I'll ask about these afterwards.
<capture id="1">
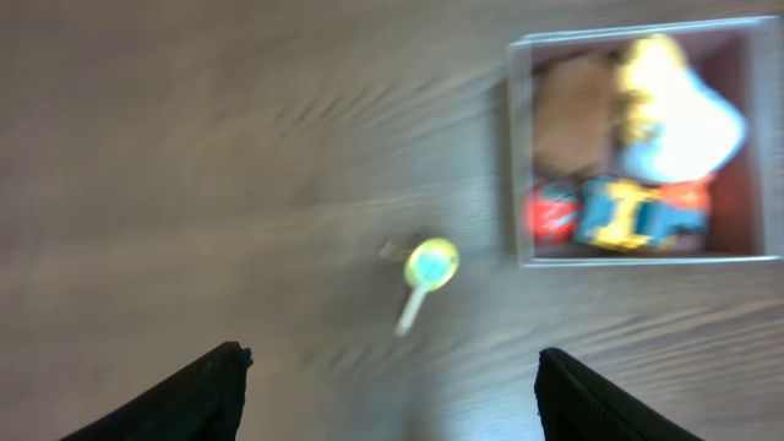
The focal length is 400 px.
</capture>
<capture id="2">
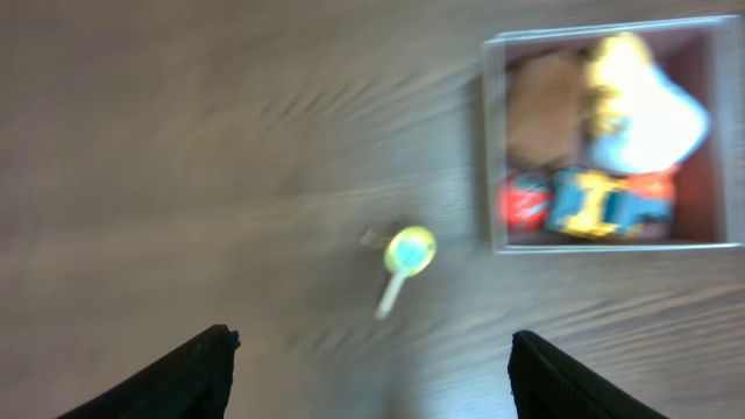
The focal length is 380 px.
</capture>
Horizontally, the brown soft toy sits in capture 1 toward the right.
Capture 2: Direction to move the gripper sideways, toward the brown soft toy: right.
